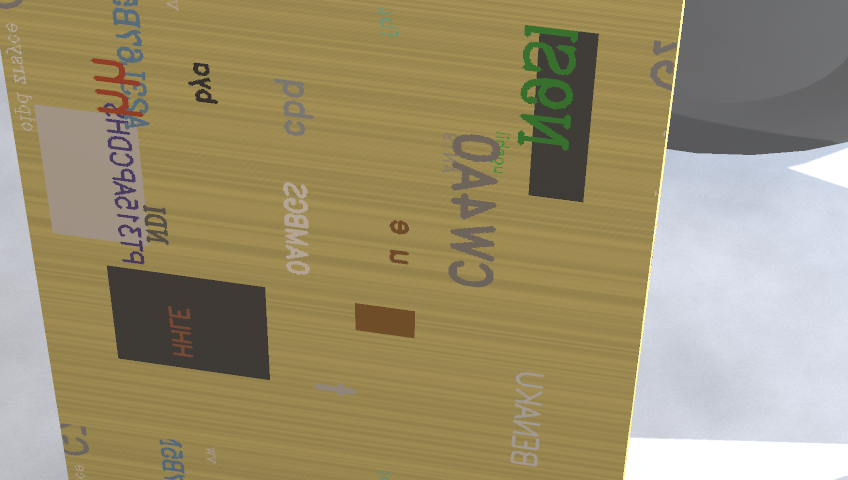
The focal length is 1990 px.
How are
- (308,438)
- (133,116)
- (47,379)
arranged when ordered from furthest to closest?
(47,379) > (308,438) > (133,116)

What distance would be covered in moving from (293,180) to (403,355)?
0.237 ft

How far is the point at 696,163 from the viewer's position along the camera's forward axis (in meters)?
0.848

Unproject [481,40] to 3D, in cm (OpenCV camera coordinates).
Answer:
(1.5, -5.2, 51.9)

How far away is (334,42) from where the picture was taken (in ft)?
1.733

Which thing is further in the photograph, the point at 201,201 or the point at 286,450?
the point at 286,450

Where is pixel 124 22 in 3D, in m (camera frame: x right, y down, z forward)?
(-0.081, -0.059, 0.537)

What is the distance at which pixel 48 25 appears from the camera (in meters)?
0.542

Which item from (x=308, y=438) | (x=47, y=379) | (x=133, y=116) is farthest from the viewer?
(x=47, y=379)

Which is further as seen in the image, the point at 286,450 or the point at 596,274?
the point at 286,450

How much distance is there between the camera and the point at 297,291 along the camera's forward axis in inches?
23.35

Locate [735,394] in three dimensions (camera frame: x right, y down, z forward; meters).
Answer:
(0.117, 0.058, 0.748)

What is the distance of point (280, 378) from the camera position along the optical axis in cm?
62.0

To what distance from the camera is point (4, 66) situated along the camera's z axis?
0.555 meters

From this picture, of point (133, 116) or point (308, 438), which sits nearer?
point (133, 116)

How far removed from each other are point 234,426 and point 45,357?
145 mm

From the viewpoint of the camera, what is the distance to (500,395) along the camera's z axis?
60.7 cm

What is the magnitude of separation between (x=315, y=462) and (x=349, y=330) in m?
0.064

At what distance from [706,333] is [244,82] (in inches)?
11.40

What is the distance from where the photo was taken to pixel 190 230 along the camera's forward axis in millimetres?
584

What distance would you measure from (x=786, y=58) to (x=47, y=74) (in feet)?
1.433

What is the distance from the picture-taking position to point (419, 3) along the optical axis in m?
0.515

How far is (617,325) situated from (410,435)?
0.086 m
